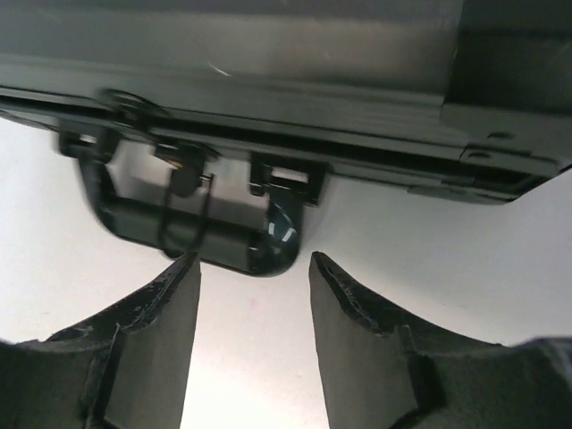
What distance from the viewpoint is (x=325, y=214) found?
20.8 centimetres

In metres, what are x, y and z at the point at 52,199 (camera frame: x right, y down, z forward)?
(-0.165, -0.010, 0.259)

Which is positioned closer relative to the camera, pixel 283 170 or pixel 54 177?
pixel 283 170

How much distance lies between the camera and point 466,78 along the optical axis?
8.5 cm

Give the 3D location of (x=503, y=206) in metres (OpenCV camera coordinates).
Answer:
(0.102, -0.004, 0.188)

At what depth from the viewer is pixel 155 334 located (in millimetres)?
79

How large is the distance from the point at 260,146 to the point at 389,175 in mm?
54

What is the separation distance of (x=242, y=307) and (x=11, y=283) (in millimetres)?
179

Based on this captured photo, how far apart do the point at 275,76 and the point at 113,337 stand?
2.94 inches

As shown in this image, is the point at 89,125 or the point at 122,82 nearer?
the point at 122,82

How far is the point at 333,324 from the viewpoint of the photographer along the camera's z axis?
10.2 cm

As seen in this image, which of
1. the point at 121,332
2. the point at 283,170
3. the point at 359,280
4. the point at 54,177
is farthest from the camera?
the point at 54,177

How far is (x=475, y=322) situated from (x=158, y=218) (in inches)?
6.61

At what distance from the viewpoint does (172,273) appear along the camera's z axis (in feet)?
0.373

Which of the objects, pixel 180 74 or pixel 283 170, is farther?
pixel 283 170

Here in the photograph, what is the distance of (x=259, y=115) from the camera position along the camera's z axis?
0.134 meters

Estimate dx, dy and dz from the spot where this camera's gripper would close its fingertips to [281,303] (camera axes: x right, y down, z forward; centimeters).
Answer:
(0.9, 3.2, 6.2)

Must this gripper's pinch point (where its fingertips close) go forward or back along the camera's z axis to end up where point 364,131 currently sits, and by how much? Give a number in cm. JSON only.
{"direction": "back", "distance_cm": 2.4}

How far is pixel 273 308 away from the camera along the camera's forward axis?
21.2 cm

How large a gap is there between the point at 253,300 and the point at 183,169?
0.268ft

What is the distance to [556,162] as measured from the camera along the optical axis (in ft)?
0.363

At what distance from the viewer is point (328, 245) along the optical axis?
0.676ft

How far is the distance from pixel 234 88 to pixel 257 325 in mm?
140

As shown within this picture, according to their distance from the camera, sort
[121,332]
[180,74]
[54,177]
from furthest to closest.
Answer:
[54,177] → [180,74] → [121,332]

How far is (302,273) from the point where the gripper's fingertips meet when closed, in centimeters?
6.6

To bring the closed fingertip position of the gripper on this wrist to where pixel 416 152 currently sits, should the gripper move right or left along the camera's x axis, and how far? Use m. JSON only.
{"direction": "right", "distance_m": 0.056}

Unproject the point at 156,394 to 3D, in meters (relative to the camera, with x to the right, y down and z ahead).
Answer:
(-0.028, 0.039, 0.081)
